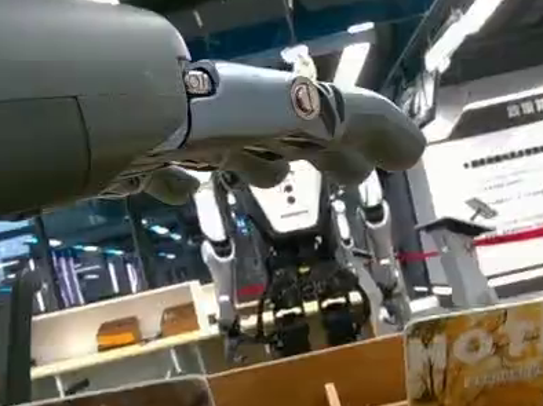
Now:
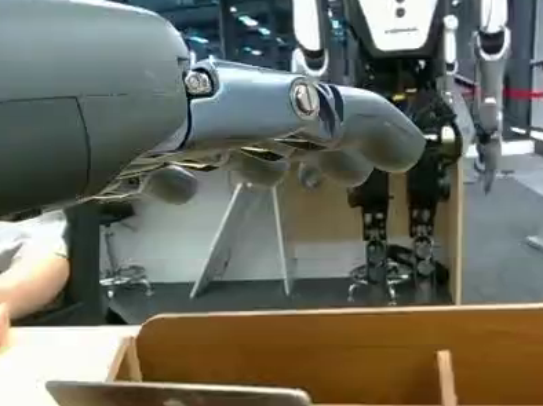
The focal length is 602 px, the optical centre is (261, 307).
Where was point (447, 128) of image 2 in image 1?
[353, 293]
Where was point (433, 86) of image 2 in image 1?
[332, 257]
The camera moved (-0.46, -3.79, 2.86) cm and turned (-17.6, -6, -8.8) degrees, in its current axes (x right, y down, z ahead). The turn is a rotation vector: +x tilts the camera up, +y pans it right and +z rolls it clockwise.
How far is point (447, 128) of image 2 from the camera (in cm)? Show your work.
Same point in image 1: (353, 293)
Lens distortion: small
Corrected for the turn = (353, 293) rotated by (17.6, 6, 8.8) degrees = (442, 120)
Disparity in y = 120 - 128 = -8 px, too small to triangulate
Estimated depth ≈ 175.6 cm
